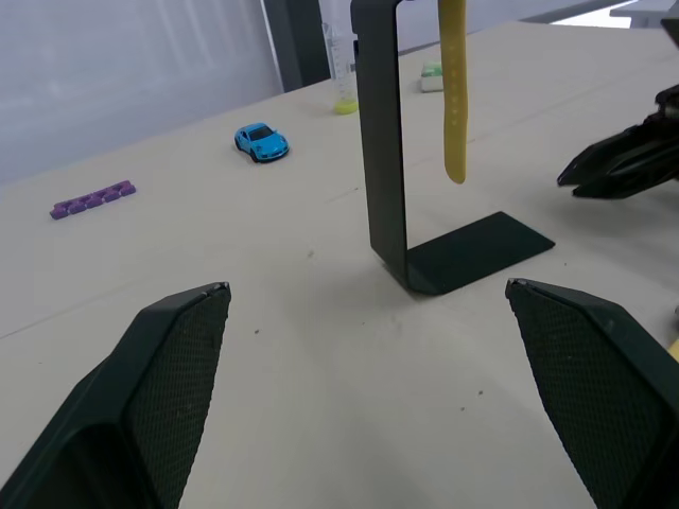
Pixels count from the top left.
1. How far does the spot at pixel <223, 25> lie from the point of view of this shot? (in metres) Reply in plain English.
The depth of the spot at pixel <223, 25> is 0.847m.
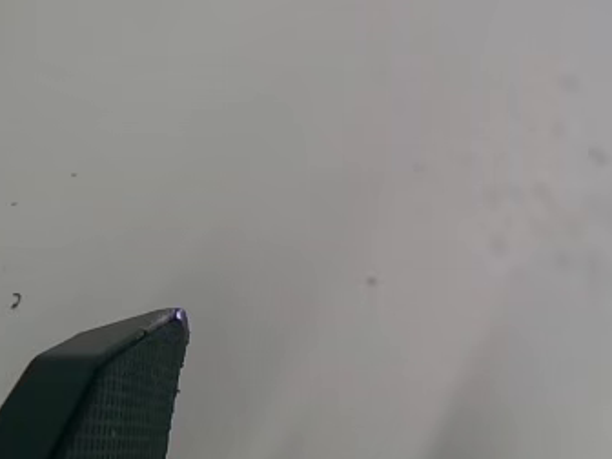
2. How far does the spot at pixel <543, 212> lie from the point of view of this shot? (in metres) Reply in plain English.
The depth of the spot at pixel <543, 212> is 0.190m.
